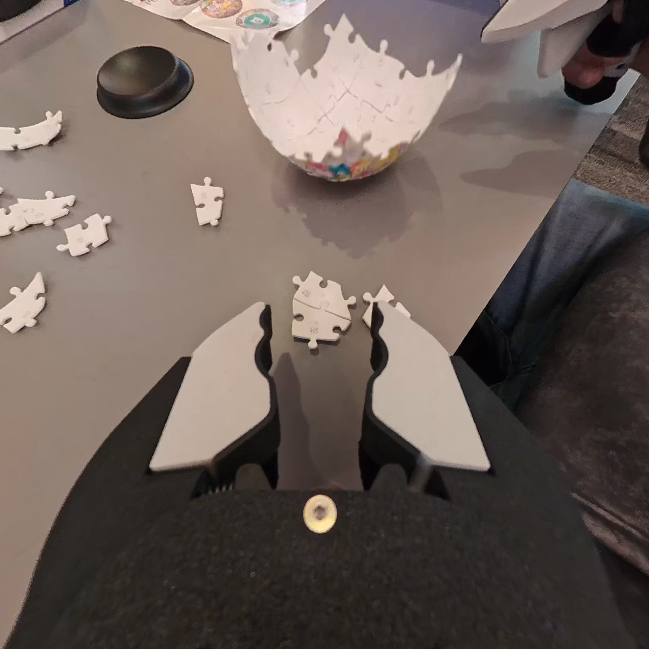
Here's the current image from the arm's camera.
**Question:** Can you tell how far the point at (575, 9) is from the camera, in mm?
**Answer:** 142 mm.

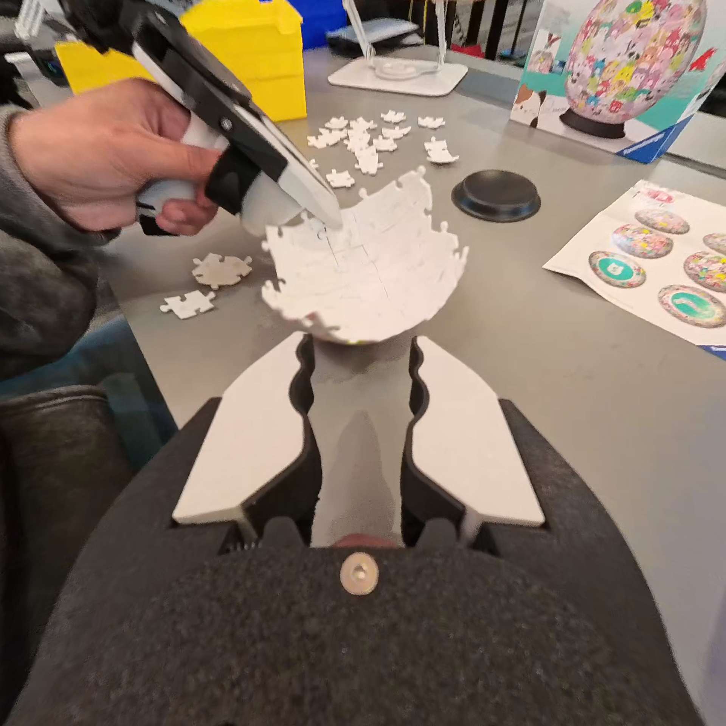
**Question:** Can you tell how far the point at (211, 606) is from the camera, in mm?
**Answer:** 45 mm.

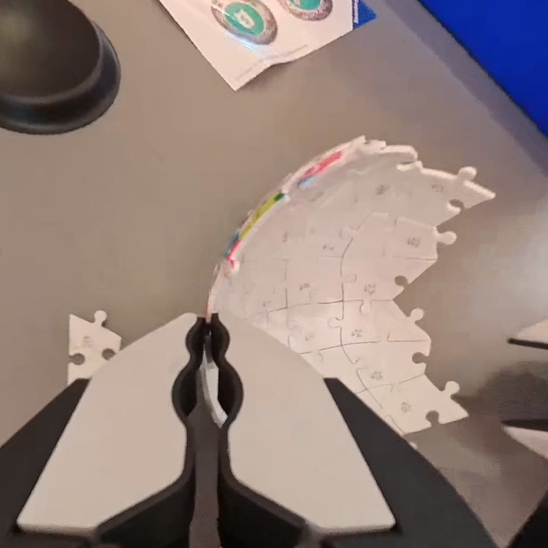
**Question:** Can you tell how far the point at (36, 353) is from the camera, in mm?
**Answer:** 156 mm.

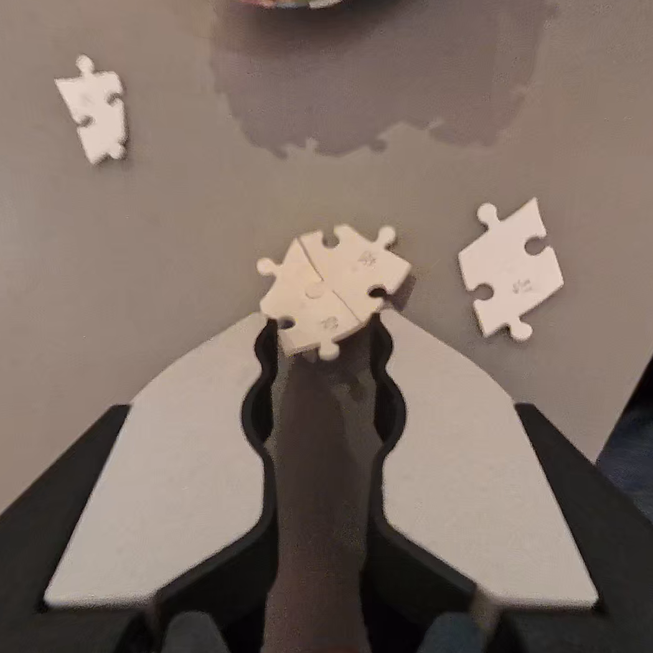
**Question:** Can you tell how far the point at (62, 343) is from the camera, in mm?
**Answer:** 182 mm.

